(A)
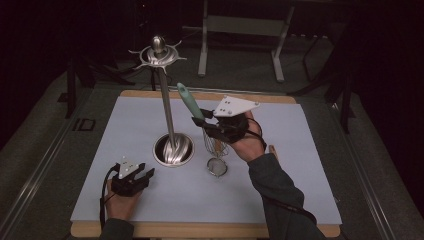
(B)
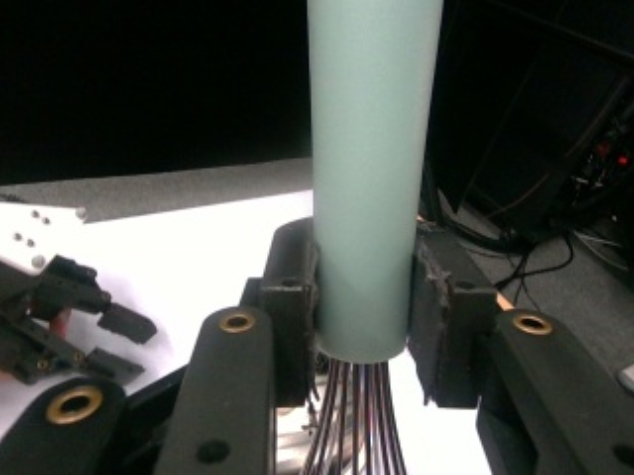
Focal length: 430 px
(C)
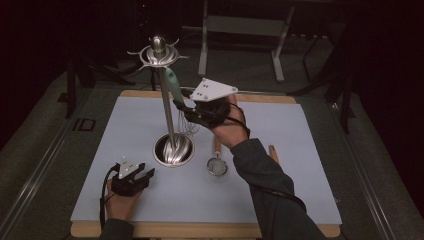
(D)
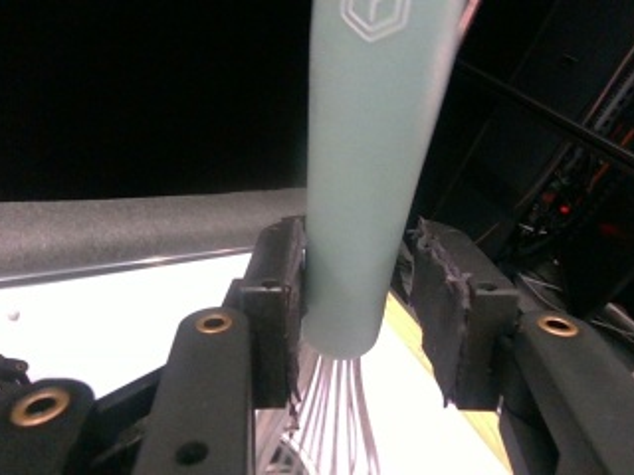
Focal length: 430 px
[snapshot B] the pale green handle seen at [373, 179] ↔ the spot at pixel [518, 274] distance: 5.3ft
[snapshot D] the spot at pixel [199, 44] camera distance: 3.7ft
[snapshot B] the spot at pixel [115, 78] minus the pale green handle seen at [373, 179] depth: 3.4ft
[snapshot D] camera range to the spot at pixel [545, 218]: 5.7ft
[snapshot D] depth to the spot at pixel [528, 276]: 6.2ft
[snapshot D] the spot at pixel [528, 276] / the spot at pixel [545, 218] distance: 0.9ft
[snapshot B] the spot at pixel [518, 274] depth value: 5.0ft
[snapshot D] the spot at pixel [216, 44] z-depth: 3.8ft
